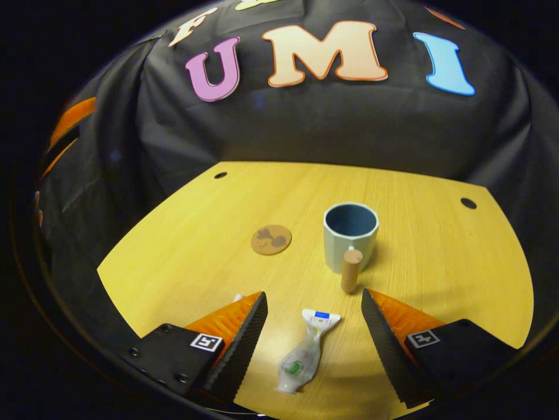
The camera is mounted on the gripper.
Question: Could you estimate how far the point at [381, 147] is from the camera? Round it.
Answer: approx. 21 inches

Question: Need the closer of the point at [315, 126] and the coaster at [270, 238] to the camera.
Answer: the coaster at [270, 238]

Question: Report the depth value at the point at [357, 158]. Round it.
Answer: approx. 23 inches

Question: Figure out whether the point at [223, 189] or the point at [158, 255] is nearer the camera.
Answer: the point at [158, 255]

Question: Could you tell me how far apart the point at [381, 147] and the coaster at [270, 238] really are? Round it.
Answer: approx. 19 inches

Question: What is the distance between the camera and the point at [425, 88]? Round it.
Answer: approx. 12 inches

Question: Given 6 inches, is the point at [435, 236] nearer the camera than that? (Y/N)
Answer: N

